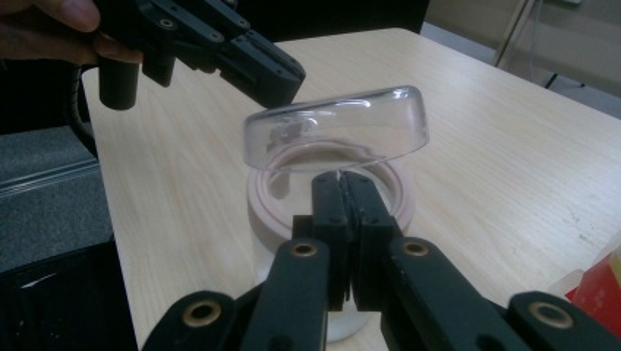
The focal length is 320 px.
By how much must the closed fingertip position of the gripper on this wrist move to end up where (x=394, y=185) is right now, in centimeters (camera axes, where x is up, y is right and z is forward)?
(0.2, 3.0, 3.2)

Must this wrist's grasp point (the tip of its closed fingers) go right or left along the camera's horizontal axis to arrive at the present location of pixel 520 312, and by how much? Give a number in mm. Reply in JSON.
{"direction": "right", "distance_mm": 28}

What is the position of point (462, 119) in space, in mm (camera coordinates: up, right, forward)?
(71, 192, 400)

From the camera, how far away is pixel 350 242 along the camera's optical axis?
0.263 feet

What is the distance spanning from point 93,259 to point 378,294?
43.6cm

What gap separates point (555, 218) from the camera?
0.903ft

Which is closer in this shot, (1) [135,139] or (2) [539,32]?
(1) [135,139]

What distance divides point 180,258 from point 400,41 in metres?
0.569

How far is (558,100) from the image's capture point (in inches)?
18.30

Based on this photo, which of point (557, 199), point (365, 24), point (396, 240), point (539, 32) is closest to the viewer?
point (396, 240)

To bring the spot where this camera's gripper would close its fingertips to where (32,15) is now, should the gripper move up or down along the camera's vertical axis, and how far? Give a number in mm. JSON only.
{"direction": "up", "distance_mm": 92}

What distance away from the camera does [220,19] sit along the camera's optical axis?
0.188 metres

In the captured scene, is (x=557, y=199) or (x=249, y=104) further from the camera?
(x=249, y=104)

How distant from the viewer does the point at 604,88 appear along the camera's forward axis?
4.082 feet

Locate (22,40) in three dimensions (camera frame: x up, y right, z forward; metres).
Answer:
(0.074, -0.156, 0.172)

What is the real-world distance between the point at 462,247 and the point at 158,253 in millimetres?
223

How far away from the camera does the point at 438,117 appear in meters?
0.397

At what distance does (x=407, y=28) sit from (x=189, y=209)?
1309mm

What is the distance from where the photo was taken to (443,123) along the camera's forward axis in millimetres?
388

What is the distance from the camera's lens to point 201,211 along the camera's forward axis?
255 mm

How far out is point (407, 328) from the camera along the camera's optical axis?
64mm

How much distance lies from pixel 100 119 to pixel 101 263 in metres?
0.180

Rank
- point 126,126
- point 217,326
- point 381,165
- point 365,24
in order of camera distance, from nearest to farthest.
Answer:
point 217,326, point 381,165, point 126,126, point 365,24

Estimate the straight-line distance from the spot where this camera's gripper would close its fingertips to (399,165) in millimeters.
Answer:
57

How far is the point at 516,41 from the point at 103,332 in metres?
1.780

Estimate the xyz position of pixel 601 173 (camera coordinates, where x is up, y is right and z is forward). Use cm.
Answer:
(0.2, 30.7, 33.3)
